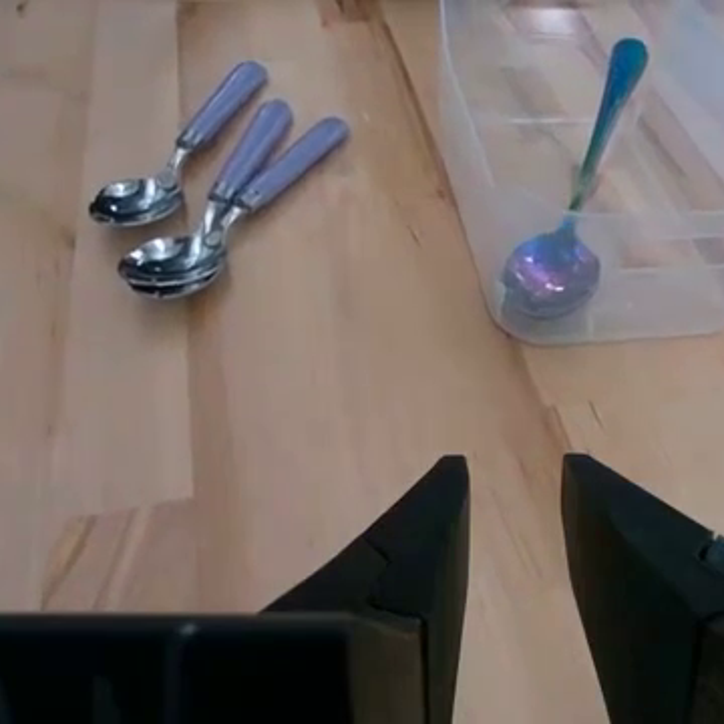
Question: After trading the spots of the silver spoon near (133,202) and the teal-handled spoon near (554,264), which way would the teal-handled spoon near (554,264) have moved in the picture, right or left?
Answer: left

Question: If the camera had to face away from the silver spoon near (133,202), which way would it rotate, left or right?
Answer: right

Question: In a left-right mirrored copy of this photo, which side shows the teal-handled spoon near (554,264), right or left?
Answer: left

